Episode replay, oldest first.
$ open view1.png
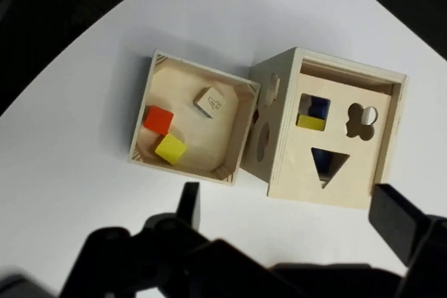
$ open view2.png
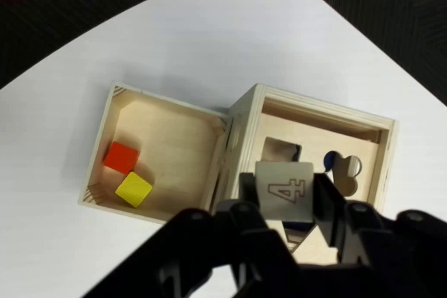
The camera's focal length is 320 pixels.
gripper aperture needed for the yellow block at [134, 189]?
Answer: 3.1 cm
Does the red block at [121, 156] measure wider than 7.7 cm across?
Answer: No
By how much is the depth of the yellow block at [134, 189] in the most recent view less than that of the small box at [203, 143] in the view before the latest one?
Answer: 8.7 cm
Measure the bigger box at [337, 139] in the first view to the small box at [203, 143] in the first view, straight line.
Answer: 18.0 cm
